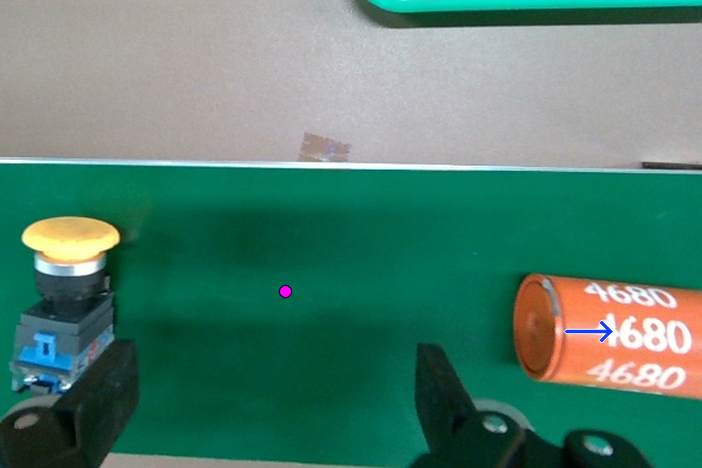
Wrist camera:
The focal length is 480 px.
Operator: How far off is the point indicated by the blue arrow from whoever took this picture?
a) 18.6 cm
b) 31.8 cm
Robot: a)
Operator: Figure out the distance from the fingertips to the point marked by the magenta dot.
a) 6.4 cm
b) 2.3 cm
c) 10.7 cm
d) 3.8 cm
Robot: a)
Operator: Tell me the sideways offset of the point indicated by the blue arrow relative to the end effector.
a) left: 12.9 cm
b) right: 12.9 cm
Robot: b)
